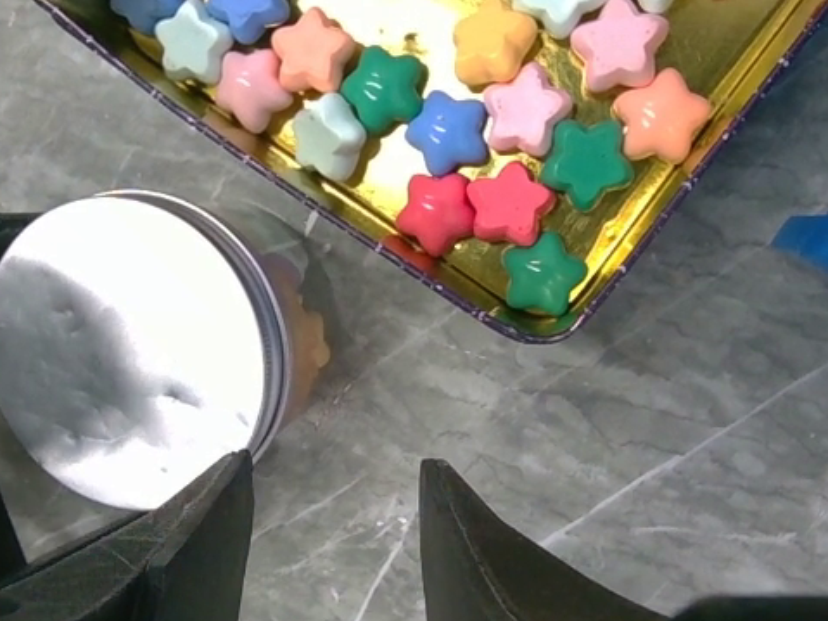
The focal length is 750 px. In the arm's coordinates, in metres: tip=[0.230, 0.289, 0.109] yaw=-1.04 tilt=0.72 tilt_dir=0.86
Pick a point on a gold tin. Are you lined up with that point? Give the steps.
Gold tin: at (400, 4)
Where the gripper would land if lowered vertically: (427, 378)
Offset right in the picture ≈ -0.008 m
Offset up in the picture ≈ 0.110 m
Picture right, in the arm's axes = (cos(yaw), sin(yaw)) = (cos(-1.04), sin(-1.04)) = (0.506, -0.862)
Picture up, in the arm's axes = (-sin(yaw), cos(yaw)) = (0.862, 0.506)
Move = offset right × picture right + offset up × picture up = -0.008 × (0.506, -0.862) + 0.110 × (0.862, 0.506) = (0.091, 0.063) m
New position = tip + move = (0.230, 0.289) + (0.091, 0.063) = (0.321, 0.352) m
Length of the move = √(0.091² + 0.063²) = 0.111 m
Lined up (within 0.02 m)? 0.111 ≥ 0.02, so no
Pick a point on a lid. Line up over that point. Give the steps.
Lid: at (130, 336)
Where the gripper would land if lowered vertically: (427, 378)
Offset right in the picture ≈ -0.062 m
Offset up in the picture ≈ 0.020 m
Picture right, in the arm's axes = (cos(yaw), sin(yaw)) = (cos(-1.04), sin(-1.04)) = (0.506, -0.862)
Picture up, in the arm's axes = (-sin(yaw), cos(yaw)) = (0.862, 0.506)
Move = offset right × picture right + offset up × picture up = -0.062 × (0.506, -0.862) + 0.020 × (0.862, 0.506) = (-0.014, 0.064) m
New position = tip + move = (0.230, 0.289) + (-0.014, 0.064) = (0.216, 0.353) m
Length of the move = √((-0.014)² + 0.064²) = 0.066 m
Lined up before the move (within 0.02 m)? 0.066 ≥ 0.02, so no
